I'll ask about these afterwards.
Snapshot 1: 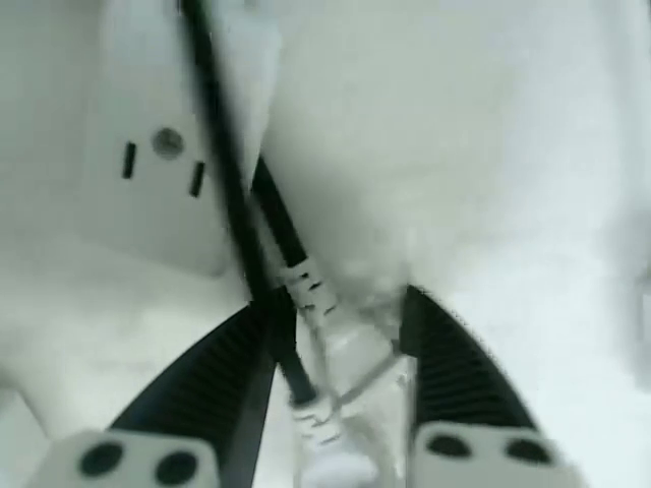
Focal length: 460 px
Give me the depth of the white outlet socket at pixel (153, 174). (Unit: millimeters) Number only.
98

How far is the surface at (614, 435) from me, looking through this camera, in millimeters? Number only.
153

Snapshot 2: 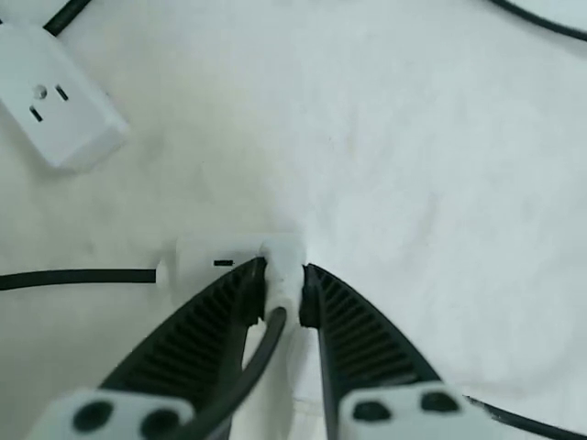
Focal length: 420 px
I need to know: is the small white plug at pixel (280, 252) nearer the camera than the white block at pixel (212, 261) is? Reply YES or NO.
YES

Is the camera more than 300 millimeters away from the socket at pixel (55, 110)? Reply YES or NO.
NO

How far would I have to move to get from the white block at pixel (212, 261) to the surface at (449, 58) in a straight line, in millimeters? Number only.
124

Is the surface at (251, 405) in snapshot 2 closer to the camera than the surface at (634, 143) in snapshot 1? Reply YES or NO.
NO

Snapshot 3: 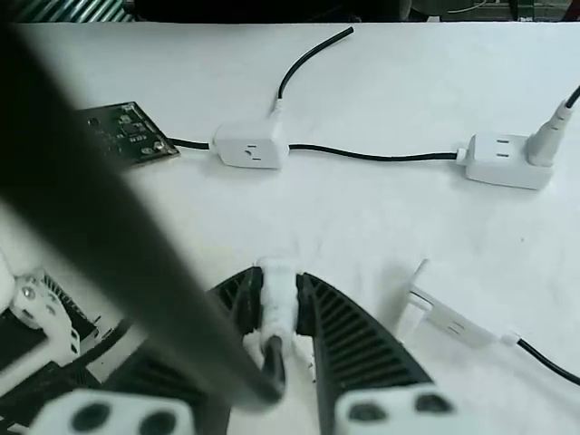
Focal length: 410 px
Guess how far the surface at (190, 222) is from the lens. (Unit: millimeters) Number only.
286

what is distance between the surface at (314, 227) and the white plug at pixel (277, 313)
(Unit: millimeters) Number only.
159

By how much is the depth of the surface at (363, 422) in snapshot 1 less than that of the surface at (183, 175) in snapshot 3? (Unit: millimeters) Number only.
179

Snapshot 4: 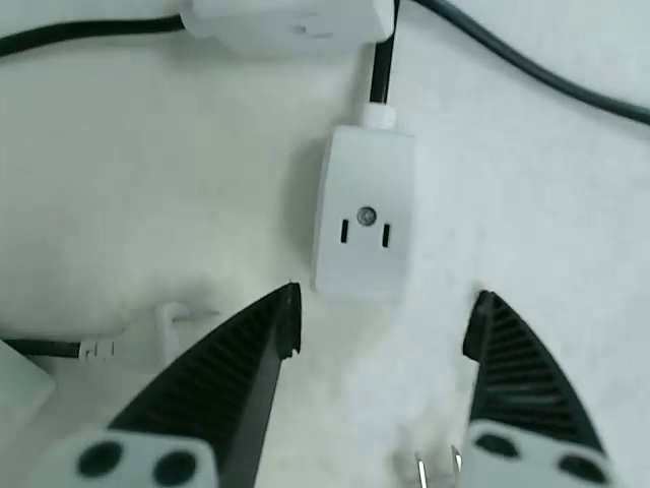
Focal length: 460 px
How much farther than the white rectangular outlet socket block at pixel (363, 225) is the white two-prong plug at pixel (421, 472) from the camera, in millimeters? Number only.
35

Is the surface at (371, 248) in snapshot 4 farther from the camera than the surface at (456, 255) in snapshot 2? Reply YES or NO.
NO

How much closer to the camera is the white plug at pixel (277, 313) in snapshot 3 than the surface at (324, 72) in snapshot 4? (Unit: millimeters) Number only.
33

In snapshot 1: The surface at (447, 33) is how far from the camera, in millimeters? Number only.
100

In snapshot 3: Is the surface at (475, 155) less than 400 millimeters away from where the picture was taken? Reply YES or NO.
YES

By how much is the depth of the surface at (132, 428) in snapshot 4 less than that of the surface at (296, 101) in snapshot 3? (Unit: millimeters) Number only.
254

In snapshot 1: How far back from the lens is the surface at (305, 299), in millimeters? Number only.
116

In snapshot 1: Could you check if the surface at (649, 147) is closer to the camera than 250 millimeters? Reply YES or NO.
YES

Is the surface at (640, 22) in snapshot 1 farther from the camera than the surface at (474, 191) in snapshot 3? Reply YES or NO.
NO

